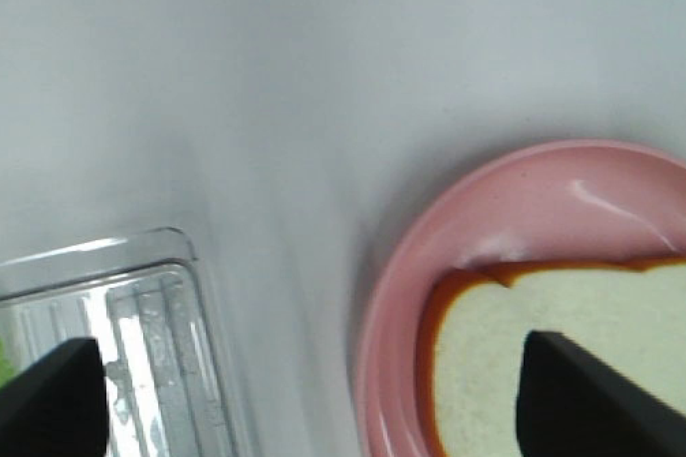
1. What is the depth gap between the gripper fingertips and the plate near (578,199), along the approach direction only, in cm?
Approx. 18.0 centimetres.
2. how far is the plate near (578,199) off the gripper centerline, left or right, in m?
Close to 0.122 metres to the right.
